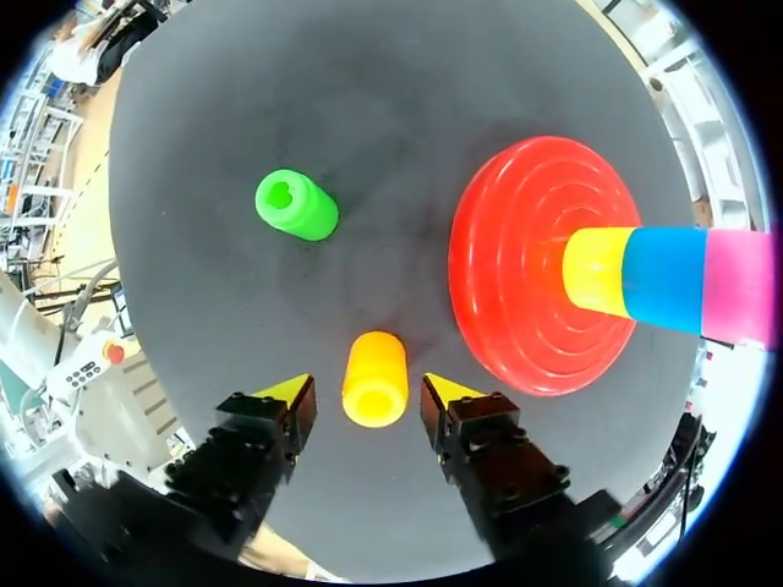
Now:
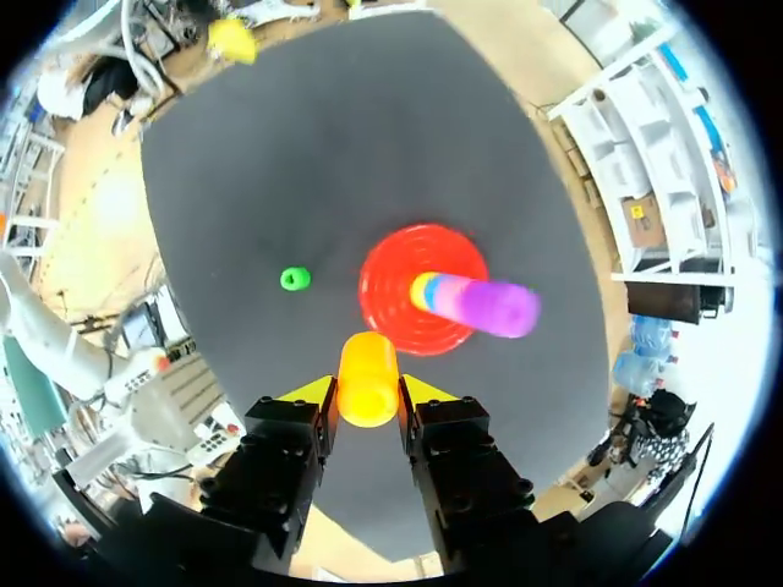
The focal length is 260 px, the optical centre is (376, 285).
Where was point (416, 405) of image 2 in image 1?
on the gripper
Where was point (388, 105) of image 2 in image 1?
out of view
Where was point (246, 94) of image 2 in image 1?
out of view
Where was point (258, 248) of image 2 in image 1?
[233, 149]
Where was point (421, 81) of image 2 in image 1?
out of view
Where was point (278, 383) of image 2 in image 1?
hidden
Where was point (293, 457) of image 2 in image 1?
on the gripper
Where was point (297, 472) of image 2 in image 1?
on the gripper
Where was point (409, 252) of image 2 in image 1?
[559, 171]
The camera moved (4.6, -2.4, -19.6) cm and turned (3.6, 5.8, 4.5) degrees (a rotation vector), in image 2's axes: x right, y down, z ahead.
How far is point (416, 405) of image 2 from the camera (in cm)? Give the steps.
Match in image 1: it moves with the camera, so can't triangulate
Depth ≈ 9.9 cm
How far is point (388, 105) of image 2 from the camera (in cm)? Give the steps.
Match in image 1: out of view, so can't triangulate
Depth ≈ 32.3 cm
